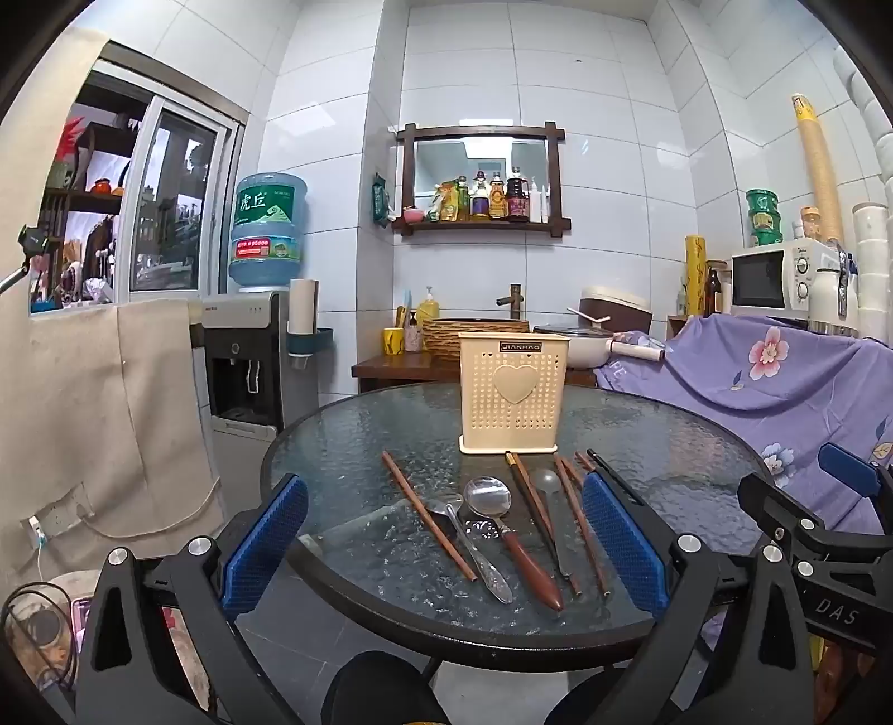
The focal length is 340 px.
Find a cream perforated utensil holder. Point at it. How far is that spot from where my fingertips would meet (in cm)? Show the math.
Where the fingertips would meet: at (445, 464), depth ≈ 13.1 cm
Cream perforated utensil holder: at (513, 373), depth ≈ 42.1 cm
Forward = object depth - fingertip depth = 42.1 - 13.1 = 29.0 cm
Right of the fingertips ≈ 8.4 cm
Down from the fingertips ≈ -3.6 cm
Distance = √(forward² + right² + down²) = √(29.0² + 8.4² + (-3.6)²) = 30.4 cm
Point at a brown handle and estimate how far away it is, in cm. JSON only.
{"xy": [541, 582], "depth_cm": 20.3}
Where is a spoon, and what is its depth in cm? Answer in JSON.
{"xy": [447, 504], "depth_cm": 29.9}
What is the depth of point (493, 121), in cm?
129.0
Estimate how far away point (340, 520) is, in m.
0.290
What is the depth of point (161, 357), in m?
0.780
